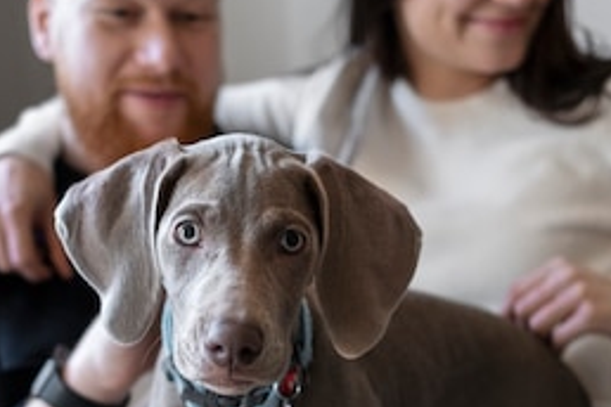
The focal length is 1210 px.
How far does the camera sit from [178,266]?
0.83m

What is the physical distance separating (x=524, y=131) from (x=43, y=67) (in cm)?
113

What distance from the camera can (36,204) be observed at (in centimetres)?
139

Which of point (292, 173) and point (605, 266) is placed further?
point (605, 266)

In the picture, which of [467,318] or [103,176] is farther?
[467,318]

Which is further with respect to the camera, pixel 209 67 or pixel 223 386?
pixel 209 67

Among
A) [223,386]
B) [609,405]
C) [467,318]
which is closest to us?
[223,386]

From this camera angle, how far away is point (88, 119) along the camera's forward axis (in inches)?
56.4

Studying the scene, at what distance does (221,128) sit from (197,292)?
2.92ft

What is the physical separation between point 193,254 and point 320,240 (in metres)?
0.09

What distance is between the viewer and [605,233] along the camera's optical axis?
1.47 meters

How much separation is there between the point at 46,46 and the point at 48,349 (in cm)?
40

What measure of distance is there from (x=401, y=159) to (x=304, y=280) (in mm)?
746

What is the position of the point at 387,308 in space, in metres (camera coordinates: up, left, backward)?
(-0.08, -0.06, -0.86)

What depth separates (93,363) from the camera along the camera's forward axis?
1137 millimetres

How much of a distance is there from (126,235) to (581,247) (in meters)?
0.75

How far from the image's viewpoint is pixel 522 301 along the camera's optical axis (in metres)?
1.31

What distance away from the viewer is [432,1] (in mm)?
1545

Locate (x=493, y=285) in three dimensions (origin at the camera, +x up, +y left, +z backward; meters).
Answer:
(-0.10, -0.22, -1.42)

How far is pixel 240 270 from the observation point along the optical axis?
2.61 ft

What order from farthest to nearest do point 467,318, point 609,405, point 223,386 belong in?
1. point 609,405
2. point 467,318
3. point 223,386

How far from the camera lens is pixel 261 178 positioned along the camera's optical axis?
2.70 feet

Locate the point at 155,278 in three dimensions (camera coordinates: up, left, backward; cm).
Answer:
(-5, 11, -85)
